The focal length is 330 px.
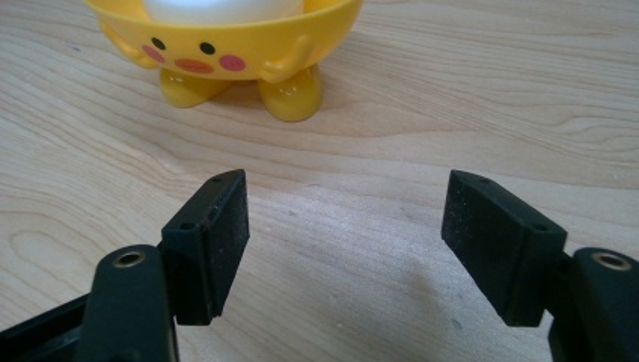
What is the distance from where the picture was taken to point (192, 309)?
0.233ft

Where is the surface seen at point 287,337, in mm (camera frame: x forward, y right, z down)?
(111, -11, 53)

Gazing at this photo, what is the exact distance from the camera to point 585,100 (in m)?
0.156

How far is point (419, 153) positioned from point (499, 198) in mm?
70

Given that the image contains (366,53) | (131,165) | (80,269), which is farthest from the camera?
(366,53)

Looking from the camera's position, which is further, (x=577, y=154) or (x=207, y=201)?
(x=577, y=154)

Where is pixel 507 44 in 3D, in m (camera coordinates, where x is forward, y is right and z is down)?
(0.182, 0.105, -0.076)

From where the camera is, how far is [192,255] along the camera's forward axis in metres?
0.067

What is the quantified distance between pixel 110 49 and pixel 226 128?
117 mm

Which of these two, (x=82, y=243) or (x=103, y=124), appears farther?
(x=103, y=124)

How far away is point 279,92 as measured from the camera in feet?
0.509

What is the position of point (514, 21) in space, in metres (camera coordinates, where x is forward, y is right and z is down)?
(0.193, 0.116, -0.094)

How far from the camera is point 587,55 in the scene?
17.3 cm

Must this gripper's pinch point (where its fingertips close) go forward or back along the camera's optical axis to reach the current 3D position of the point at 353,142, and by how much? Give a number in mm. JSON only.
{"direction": "forward", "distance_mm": 41}

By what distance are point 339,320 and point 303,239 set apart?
1.31 inches

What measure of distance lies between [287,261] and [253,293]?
0.016 meters

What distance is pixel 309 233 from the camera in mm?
131

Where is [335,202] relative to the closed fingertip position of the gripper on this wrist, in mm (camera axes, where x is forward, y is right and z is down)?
(25, -2, 3)

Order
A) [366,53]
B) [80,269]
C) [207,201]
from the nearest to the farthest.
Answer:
[207,201]
[80,269]
[366,53]

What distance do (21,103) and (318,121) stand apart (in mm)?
176

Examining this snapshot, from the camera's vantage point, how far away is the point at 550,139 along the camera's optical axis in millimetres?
146

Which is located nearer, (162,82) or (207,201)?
(207,201)

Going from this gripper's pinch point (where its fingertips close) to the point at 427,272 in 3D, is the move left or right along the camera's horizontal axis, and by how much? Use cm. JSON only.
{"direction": "right", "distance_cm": 3.1}

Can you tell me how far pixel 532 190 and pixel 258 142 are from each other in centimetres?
12.1

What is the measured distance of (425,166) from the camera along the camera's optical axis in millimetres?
143

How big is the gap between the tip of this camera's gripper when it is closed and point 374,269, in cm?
3.0

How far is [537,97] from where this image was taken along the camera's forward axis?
160mm
